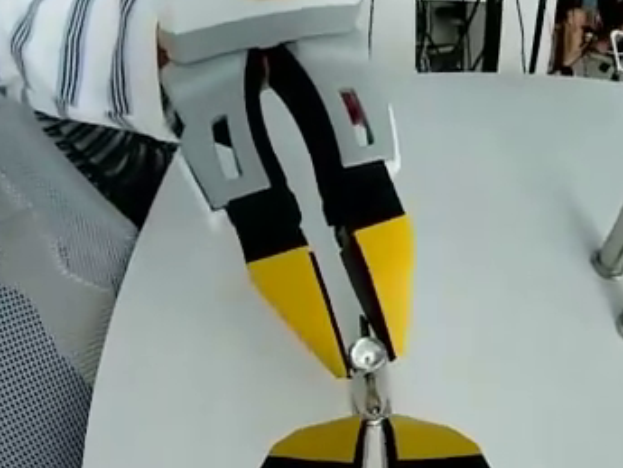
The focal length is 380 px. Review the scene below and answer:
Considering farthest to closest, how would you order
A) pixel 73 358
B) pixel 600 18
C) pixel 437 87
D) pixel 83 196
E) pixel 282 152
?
pixel 600 18 → pixel 437 87 → pixel 282 152 → pixel 83 196 → pixel 73 358

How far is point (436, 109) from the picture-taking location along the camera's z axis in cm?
37.6

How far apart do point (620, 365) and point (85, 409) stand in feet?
1.083

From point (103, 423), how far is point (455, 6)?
8.163 ft

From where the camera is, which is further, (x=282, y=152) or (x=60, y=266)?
(x=282, y=152)

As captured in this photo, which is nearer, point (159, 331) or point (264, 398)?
point (264, 398)

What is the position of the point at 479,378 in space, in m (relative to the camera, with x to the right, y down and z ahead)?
(0.083, 0.073, 0.169)

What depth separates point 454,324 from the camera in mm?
195

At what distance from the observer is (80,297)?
23.6cm

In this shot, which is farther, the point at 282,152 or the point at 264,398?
the point at 282,152

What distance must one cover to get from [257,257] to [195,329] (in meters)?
0.120

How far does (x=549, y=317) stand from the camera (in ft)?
0.606

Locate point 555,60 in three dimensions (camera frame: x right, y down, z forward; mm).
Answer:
(1392, -1048, 1749)

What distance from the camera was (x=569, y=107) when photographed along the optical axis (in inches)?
14.34

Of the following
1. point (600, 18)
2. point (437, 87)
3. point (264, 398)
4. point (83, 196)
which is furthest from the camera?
point (600, 18)

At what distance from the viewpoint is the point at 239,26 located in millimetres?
118

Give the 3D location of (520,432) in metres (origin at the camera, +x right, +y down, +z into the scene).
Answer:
(0.097, 0.094, 0.143)

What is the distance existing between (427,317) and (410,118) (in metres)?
0.235

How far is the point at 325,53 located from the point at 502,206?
0.603ft

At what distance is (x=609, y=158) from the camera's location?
0.935 feet

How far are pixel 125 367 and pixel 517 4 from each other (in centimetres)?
198.9

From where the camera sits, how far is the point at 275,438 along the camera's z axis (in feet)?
0.539

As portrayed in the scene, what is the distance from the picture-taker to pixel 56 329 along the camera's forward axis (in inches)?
8.26
